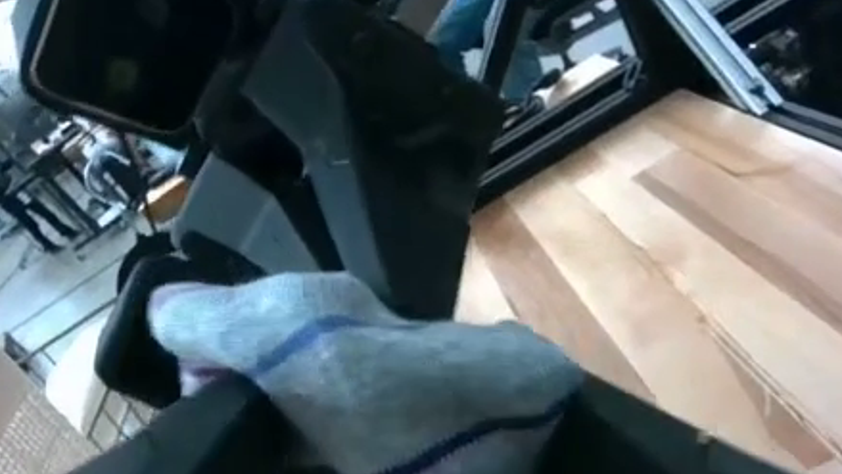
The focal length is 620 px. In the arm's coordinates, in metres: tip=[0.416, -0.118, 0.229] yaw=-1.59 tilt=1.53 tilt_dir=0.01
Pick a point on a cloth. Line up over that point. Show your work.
Cloth: pixel (422, 402)
Going straight down, the gripper lands at: (410, 391)
Error right in the image ≈ 0.006 m
Error up in the image ≈ -0.024 m
Image right, in the arm's axes = (cos(yaw), sin(yaw)) = (cos(-1.59), sin(-1.59)) = (-0.019, -1.000)
Image up, in the arm's axes = (-sin(yaw), cos(yaw)) = (1.000, -0.019)
Move = error right × image right + error up × image up = 0.006 × (-0.019, -1.000) + (-0.024) × (1.000, -0.019) = (-0.024, -0.006) m
Goal = tip + move = (0.416, -0.118) + (-0.024, -0.006) = (0.392, -0.124) m
Distance to move = √((-0.024)² + (-0.006)²) = 0.025 m
Lined up before the move (within 0.02 m)? 0.025 ≥ 0.02, so no
